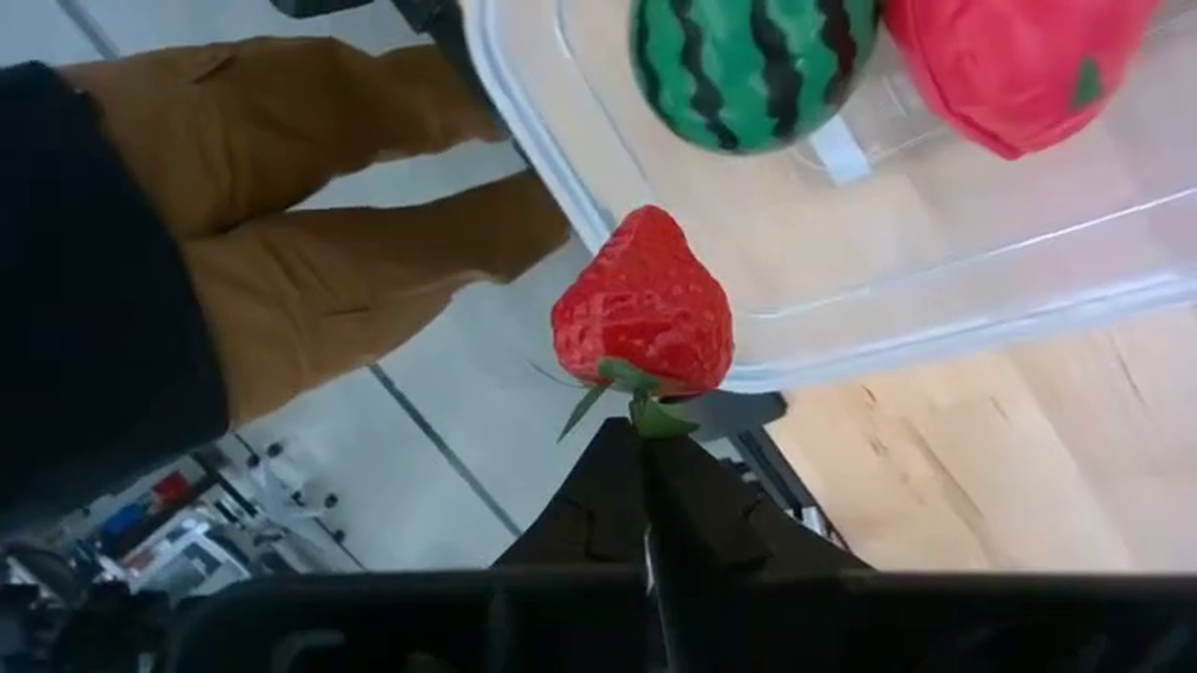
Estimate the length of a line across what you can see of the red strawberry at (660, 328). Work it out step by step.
Real span ≈ 3.1 cm
Opposite edges: (586, 267), (722, 379)
Span in pixels = √((722 - 586)² + (379 - 267)²) = 176 px
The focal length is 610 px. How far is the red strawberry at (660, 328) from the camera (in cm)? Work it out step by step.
Distance = focal length × real span / span in pixels = 610 × 3.1 / 176 = 10.7 cm
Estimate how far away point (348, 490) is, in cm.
232.8
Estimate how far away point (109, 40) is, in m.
1.72
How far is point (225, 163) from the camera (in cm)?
60.3
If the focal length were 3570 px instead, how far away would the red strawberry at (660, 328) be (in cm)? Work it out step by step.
Distance = focal length × real span / span in pixels = 3570 × 3.1 / 176 = 62.9 cm
